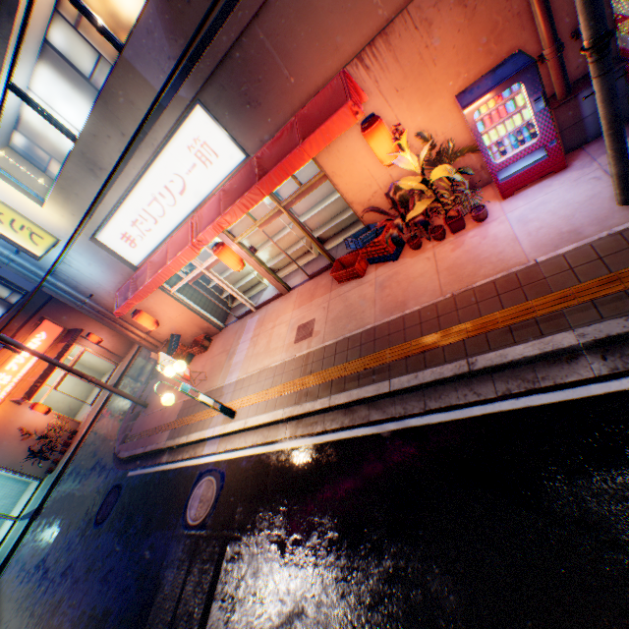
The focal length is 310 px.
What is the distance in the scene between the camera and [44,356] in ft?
37.2

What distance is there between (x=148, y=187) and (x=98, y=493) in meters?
11.4

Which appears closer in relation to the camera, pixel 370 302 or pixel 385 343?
pixel 385 343

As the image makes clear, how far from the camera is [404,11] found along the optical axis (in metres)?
5.29

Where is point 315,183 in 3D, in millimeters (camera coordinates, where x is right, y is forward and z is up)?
(37, 7895, 3293)

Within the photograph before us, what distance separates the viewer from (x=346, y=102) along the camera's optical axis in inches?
219

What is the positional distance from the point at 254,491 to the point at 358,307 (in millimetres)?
4682

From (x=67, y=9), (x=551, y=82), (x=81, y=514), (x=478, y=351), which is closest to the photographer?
(x=478, y=351)

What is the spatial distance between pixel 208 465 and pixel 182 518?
1.26m

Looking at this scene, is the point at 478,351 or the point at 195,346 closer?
the point at 478,351

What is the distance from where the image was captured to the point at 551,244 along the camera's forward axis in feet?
17.0

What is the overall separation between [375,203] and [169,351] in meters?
10.3

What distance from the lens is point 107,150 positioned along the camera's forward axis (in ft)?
25.6

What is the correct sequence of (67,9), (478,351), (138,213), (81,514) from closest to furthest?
1. (478,351)
2. (67,9)
3. (138,213)
4. (81,514)

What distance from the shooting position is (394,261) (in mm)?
7789

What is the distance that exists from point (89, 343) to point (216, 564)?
20477 millimetres

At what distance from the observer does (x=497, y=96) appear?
211 inches

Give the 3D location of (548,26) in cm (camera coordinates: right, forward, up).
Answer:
(367, 492, 451)

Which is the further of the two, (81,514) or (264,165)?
(81,514)

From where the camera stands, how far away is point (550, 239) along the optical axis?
17.2ft

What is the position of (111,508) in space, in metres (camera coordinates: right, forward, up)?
(-6.78, 10.50, -6.48)

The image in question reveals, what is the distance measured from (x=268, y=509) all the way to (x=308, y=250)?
8.22 m

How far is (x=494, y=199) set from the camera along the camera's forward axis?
673 cm
